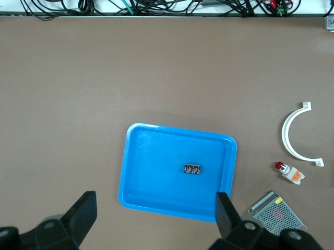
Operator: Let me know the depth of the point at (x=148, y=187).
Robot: 63.7cm.
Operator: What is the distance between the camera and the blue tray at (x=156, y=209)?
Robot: 61.4cm.
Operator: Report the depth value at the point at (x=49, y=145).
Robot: 65.5cm.
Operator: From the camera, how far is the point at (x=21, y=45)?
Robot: 66.3cm.
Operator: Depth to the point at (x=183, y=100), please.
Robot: 63.7cm.
